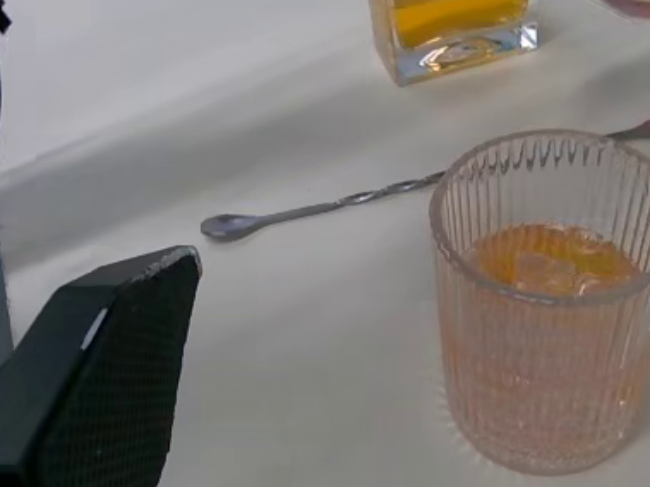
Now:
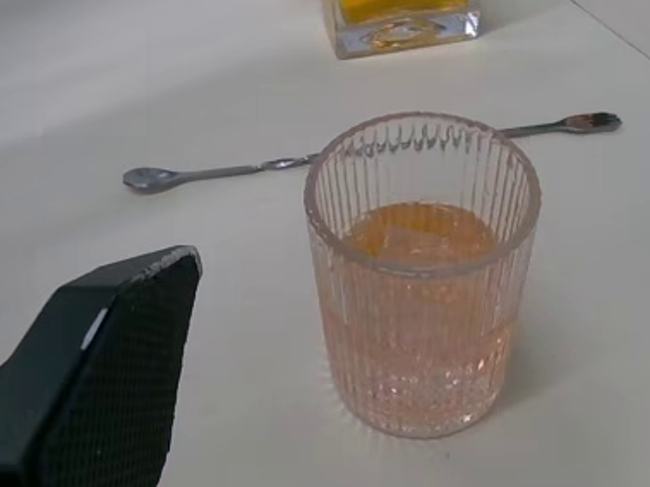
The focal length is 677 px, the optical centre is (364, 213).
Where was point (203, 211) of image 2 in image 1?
[288, 255]
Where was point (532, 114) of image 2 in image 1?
[608, 121]
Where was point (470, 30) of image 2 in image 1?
[527, 42]
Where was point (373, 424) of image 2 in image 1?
[506, 464]
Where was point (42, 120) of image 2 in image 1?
[109, 178]
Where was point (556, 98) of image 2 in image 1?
[630, 103]
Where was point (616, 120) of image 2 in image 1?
out of view
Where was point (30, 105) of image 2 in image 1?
[94, 163]
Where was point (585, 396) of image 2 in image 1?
out of view
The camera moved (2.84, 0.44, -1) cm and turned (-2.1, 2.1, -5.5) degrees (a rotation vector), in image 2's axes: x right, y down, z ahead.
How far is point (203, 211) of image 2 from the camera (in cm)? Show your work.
In image 1: (288, 255)
Lens distortion: small
Corrected for the turn = (288, 255) rotated by (2.1, -2.1, 5.5) degrees = (260, 222)
Shift in x = 260 - 203 = 57 px
Pixels from centre = 260 - 364 = -104 px
Depth = (focal length * move right - pixels from centre * move ahead) / shift = (677 * 2.84 - (-104) * (-1)) / 57 = (1922.68 - 104) / 57 = 1818.68 / 57 = 31.9 cm
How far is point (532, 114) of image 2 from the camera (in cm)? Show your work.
In image 1: (608, 121)
Lens distortion: small
Corrected for the turn = (608, 121) rotated by (2.1, -2.1, 5.5) degrees = (590, 119)
Shift in x = 590 - 532 = 58 px
Pixels from centre = 590 - 364 = 226 px
Depth = (focal length * move right - pixels from centre * move ahead) / shift = (677 * 2.84 - 226 * (-1)) / 58 = (1922.68 - (-226)) / 58 = 2148.68 / 58 = 37.0 cm
